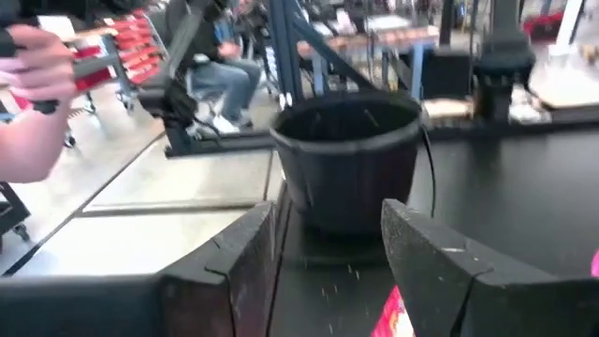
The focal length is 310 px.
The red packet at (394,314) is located 20.3 centimetres from the end effector's fingertips.
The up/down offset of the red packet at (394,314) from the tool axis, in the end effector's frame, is 15.7 centimetres down.
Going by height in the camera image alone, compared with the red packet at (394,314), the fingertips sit higher.
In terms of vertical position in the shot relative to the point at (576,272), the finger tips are further up.
